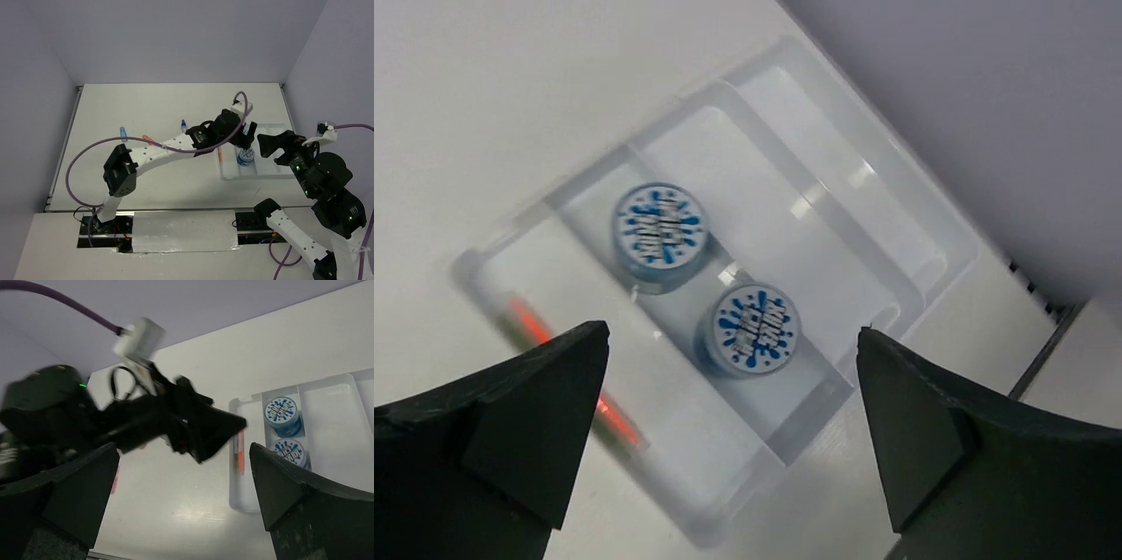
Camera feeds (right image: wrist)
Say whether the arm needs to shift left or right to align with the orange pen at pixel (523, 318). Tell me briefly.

Left.

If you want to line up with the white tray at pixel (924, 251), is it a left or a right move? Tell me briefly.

Easy: right.

